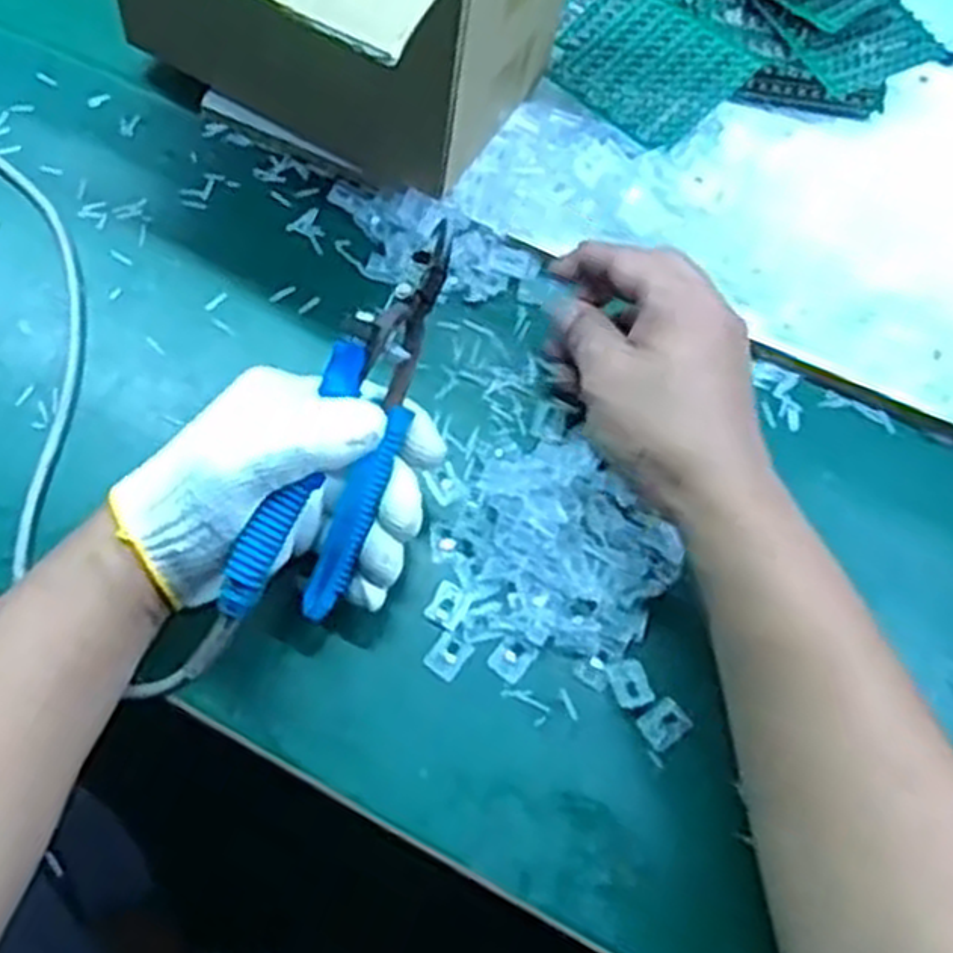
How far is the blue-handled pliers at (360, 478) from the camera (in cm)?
49.0
